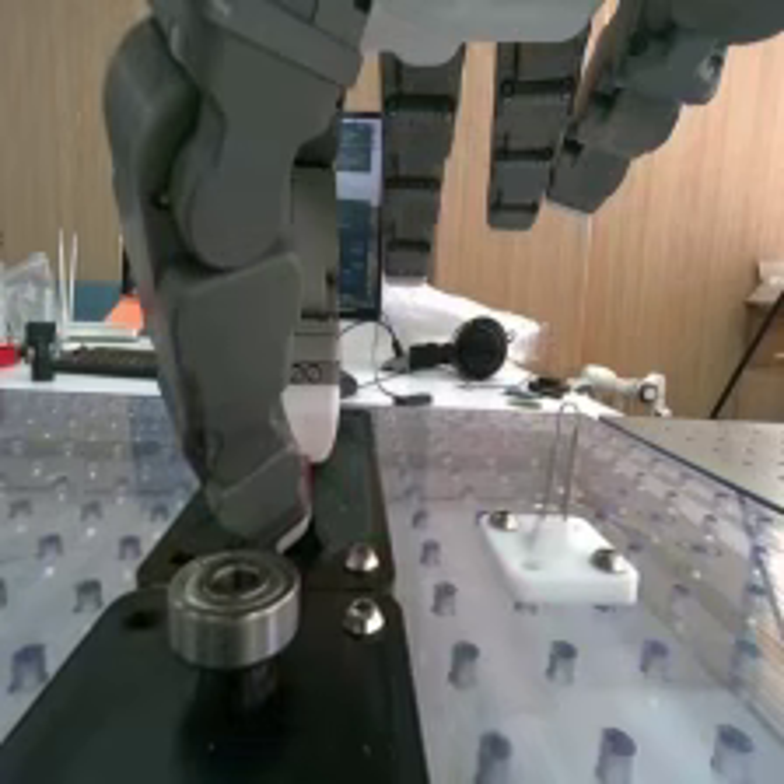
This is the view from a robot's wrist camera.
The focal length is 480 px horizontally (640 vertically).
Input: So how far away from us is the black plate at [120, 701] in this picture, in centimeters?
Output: The depth is 8.5 cm.
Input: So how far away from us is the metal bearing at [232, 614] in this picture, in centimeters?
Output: The depth is 8.1 cm.
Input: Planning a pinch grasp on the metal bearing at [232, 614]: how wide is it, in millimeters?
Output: roughly 22 mm
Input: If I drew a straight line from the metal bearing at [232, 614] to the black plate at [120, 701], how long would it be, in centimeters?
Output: Looks like 2.5 cm.
